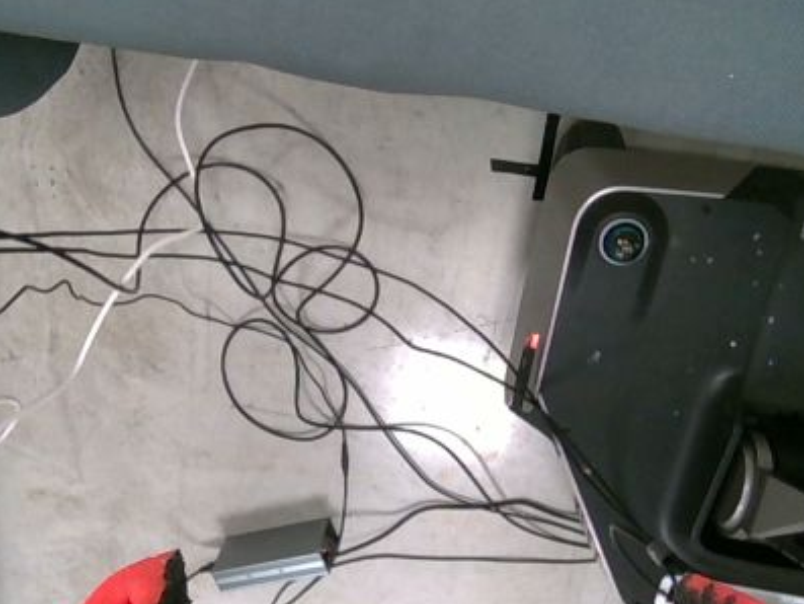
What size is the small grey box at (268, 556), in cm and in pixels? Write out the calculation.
True span ≈ 22.6 cm
Opposite edges: (213, 566), (337, 544)
Span in the image = sqrt((337 - 213)^2 + (566 - 544)^2) = 126 px
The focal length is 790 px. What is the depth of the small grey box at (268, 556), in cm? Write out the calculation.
Distance from the camera = focal length * true span / span in the image = 790 * 22.6 / 126 = 141.7 cm
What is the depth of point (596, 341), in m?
0.894
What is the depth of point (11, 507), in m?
1.551
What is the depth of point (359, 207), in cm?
116.7
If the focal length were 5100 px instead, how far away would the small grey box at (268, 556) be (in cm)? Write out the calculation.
Distance from the camera = focal length * true span / span in the image = 5100 * 22.6 / 126 = 914.8 cm
